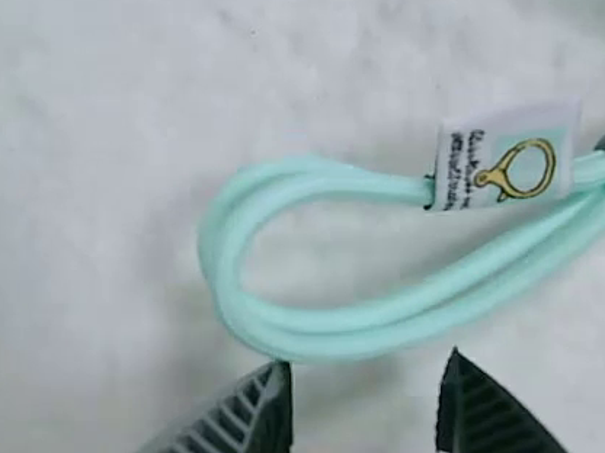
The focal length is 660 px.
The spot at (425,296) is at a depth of 14.2 centimetres.
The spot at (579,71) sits 15.5 centimetres from the camera.
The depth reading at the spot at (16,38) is 17.9 centimetres.
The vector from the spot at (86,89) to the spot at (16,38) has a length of 2.6 centimetres.
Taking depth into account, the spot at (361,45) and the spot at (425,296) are 6.6 centimetres apart.
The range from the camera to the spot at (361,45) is 16.5 centimetres.
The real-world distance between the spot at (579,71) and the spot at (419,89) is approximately 3.8 centimetres.
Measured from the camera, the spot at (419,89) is 16.1 centimetres away.
